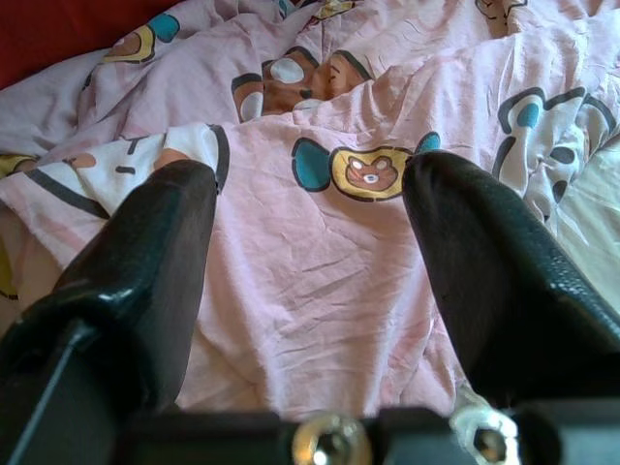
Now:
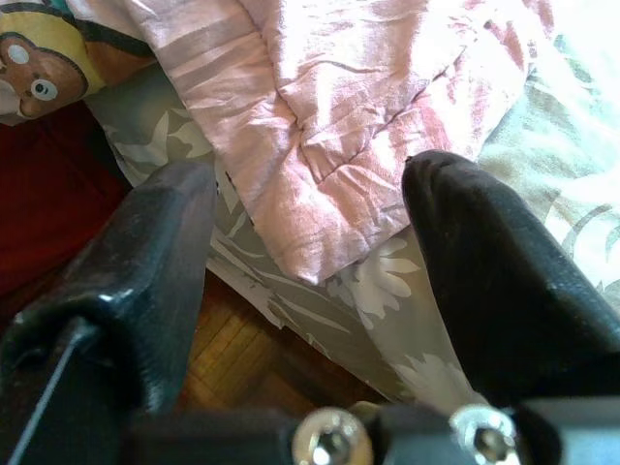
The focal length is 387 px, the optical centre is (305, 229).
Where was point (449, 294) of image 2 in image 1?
on the gripper
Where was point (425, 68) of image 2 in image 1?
hidden
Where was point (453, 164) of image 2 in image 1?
on the gripper
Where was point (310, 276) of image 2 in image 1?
out of view
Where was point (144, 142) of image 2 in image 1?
hidden
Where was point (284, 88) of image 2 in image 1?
hidden
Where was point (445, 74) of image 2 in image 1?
hidden
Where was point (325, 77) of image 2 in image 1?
hidden
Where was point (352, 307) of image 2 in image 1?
out of view
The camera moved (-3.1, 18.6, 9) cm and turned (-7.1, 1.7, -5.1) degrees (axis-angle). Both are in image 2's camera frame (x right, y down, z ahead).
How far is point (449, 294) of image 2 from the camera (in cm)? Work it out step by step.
In image 1: it moves with the camera, so can't triangulate
Estimated depth: about 8.0 cm
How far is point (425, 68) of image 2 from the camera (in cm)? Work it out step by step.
In image 1: hidden, so can't triangulate
Estimated depth: about 20.0 cm
